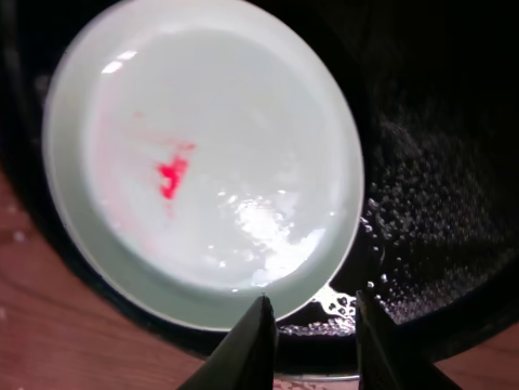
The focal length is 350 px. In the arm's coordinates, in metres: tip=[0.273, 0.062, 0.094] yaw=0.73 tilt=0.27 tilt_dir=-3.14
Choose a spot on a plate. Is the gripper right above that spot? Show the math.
Plate: pixel (202, 155)
Going straight down, the gripper lands at: (342, 215)
Offset right in the picture ~ -0.082 m
Offset up in the picture ~ 0.028 m
Picture right, in the arm's axes = (cos(yaw), sin(yaw)) = (cos(0.73), sin(0.73)) = (0.745, 0.667)
Picture up, in the arm's axes = (-sin(yaw), cos(yaw)) = (-0.667, 0.745)
Move = offset right * picture right + offset up * picture up = -0.082 * (0.745, 0.667) + 0.028 * (-0.667, 0.745) = (-0.080, -0.034) m
New position = tip + move = (0.273, 0.062) + (-0.080, -0.034) = (0.193, 0.028) m
Length of the move = sqrt((-0.080)**2 + (-0.034)**2) = 0.087 m
Lined up (within 0.02 m)? 0.087 >= 0.02, so no
